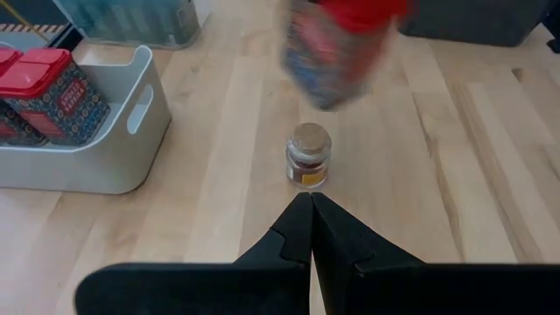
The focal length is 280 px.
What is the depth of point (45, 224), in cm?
26.2
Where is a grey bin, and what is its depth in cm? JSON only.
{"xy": [488, 22], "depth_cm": 38.4}
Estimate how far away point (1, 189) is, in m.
0.283
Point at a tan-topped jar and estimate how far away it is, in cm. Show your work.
Position in the image: (308, 147)
Endpoints: (287, 155), (329, 155)
Apparent size = 329 - 287 = 42 px
Physical size ≈ 3.6 cm
Distance from the camera = focal length · physical size / apparent size = 280 · 3.6 / 42 = 24.0 cm
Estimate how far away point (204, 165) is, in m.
0.297
